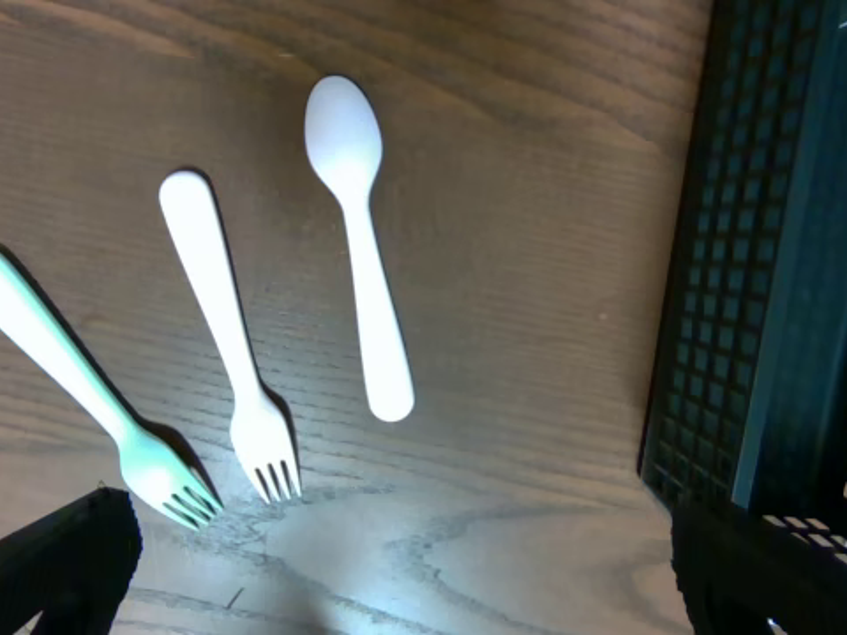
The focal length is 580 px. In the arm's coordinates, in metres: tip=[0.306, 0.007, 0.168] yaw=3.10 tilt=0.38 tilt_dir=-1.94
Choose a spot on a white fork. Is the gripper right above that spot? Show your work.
White fork: pixel (260, 431)
Going straight down, the gripper lands at: (345, 353)
Error right in the picture: about -0.041 m
Error up in the picture: about -0.037 m
Picture right, in the arm's axes = (cos(yaw), sin(yaw)) = (cos(3.10), sin(3.10)) = (-0.999, 0.042)
Picture up, in the arm's axes = (-sin(yaw), cos(yaw)) = (-0.042, -0.999)
Move = error right * picture right + error up * picture up = -0.041 * (-0.999, 0.042) + (-0.037) * (-0.042, -0.999) = (0.043, 0.035) m
Target = tip + move = (0.306, 0.007) + (0.043, 0.035) = (0.349, 0.042) m
Distance to move = sqrt(0.043^2 + 0.035^2) = 0.055 m
Lined up (within 0.02 m)? 0.055 >= 0.02, so no
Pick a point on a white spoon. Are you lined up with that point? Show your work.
White spoon: pixel (343, 131)
Going straight down, the gripper lands at: (345, 353)
Error right in the picture: about -0.002 m
Error up in the picture: about 0.101 m
Picture right, in the arm's axes = (cos(yaw), sin(yaw)) = (cos(3.10), sin(3.10)) = (-0.999, 0.042)
Picture up, in the arm's axes = (-sin(yaw), cos(yaw)) = (-0.042, -0.999)
Move = error right * picture right + error up * picture up = -0.002 * (-0.999, 0.042) + 0.101 * (-0.042, -0.999) = (-0.002, -0.101) m
Target = tip + move = (0.306, 0.007) + (-0.002, -0.101) = (0.304, -0.094) m
Distance to move = sqrt((-0.002)^2 + (-0.101)^2) = 0.101 m
Lined up (within 0.02 m)? 0.101 >= 0.02, so no
